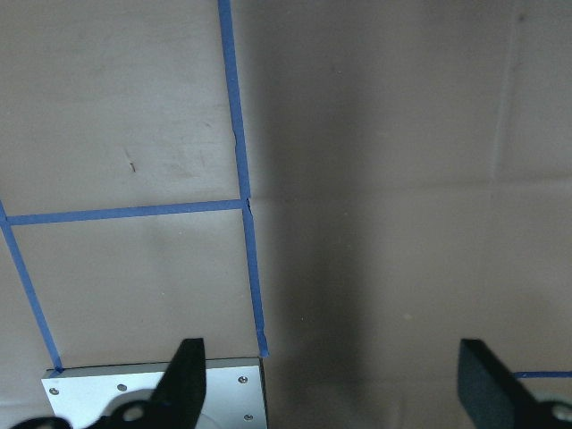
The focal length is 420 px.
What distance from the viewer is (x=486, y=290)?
0.45 m

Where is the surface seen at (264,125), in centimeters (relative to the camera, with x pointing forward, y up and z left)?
(37.9, 8.0, 2.6)

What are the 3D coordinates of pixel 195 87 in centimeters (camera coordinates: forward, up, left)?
(36.4, 11.0, 8.5)

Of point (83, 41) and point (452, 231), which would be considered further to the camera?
point (452, 231)

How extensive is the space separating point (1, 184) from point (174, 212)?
0.17m

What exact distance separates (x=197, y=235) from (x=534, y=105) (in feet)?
1.12

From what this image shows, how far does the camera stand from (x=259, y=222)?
1.375ft

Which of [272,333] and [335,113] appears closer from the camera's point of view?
[335,113]

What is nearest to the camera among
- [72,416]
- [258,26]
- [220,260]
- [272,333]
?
[258,26]

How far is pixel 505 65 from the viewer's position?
36.0 cm

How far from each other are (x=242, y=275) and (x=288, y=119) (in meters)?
0.17

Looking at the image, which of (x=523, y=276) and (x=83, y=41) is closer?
(x=83, y=41)

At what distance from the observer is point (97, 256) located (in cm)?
43.3

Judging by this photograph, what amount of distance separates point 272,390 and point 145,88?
37.0 centimetres

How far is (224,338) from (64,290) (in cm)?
18.1

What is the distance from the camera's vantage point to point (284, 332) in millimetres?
475

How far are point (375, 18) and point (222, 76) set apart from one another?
0.14 m

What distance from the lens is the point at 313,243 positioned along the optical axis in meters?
0.43

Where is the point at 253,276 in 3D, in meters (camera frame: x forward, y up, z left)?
(0.445, -0.067, 0.043)

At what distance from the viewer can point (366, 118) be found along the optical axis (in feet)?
1.24

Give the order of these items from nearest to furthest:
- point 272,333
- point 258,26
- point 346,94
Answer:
point 258,26 → point 346,94 → point 272,333

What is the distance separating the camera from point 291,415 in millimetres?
526

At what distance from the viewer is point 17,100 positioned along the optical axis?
14.36 inches
